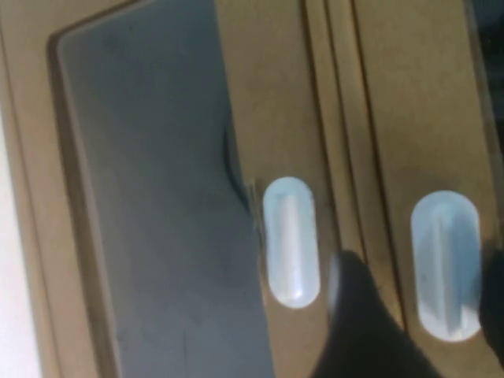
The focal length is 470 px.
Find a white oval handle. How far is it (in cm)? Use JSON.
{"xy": [445, 264], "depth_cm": 10.9}
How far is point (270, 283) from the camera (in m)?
0.13
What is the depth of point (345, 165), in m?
0.12
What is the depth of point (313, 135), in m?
0.12
